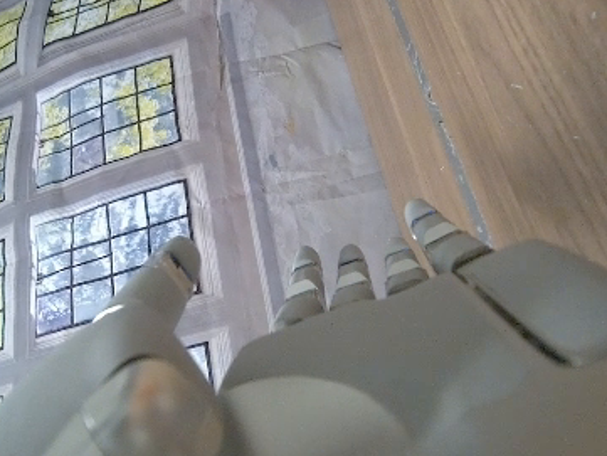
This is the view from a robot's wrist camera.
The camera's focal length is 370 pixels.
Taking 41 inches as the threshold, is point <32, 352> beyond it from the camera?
no
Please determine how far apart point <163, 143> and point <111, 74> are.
7.1 inches
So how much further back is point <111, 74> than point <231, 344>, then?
5.4 inches
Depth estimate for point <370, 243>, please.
21.3 inches
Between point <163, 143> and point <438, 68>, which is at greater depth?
point <163, 143>
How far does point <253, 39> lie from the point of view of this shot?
25.2 inches
